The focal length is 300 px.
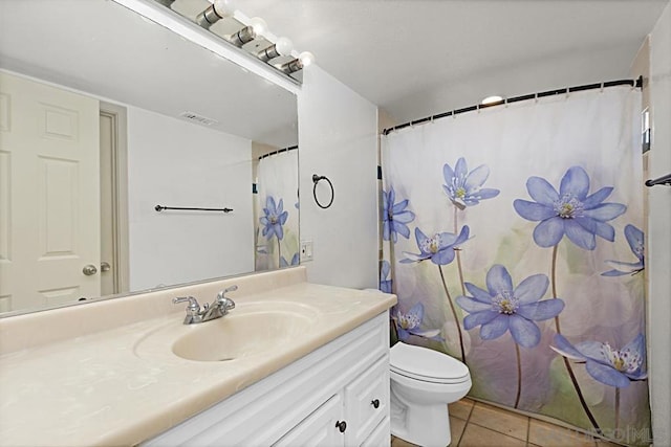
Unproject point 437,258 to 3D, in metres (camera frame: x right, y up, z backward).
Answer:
(0.68, -0.23, -2.03)

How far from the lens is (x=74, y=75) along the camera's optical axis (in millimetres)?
909

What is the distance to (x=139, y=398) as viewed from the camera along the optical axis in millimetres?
535

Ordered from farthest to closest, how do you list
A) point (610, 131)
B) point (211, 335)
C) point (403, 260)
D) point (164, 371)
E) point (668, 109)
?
point (403, 260) > point (610, 131) > point (668, 109) > point (211, 335) > point (164, 371)

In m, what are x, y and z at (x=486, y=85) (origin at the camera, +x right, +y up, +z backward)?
(0.96, 0.88, -1.93)

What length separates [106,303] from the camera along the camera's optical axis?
91 cm

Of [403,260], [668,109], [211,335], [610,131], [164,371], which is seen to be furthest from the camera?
[403,260]

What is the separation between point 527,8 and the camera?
1.30 meters

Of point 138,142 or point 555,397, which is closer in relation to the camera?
point 138,142

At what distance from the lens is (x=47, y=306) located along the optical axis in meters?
0.83

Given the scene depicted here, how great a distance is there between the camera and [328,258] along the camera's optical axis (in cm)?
182

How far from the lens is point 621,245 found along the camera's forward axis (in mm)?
1521

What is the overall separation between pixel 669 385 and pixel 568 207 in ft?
2.85

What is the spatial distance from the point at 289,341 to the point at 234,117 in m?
1.03

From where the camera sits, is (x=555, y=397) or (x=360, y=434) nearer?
(x=360, y=434)

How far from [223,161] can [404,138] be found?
1.32 m

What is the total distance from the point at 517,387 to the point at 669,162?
4.57 feet

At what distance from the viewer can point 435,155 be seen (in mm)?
2016

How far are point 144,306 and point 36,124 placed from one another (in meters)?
0.59

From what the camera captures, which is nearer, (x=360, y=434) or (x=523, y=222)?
(x=360, y=434)

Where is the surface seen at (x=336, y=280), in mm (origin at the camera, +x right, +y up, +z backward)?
(3, -347, -1863)

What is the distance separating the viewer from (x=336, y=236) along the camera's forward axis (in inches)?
74.5

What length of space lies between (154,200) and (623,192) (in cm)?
212
